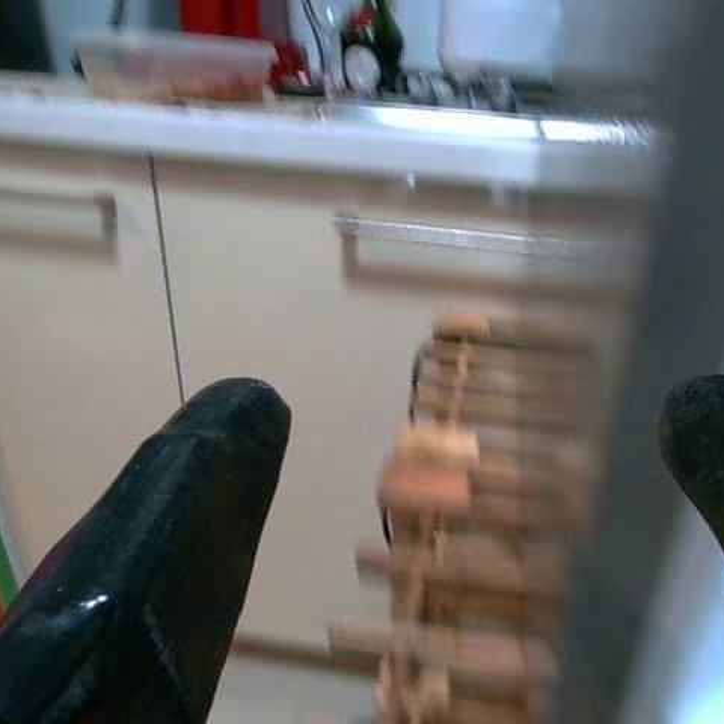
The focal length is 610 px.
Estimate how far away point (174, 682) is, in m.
0.062
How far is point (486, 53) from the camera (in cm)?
83.1
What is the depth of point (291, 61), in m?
0.936
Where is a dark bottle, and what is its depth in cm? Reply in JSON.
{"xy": [373, 44], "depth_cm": 94.7}
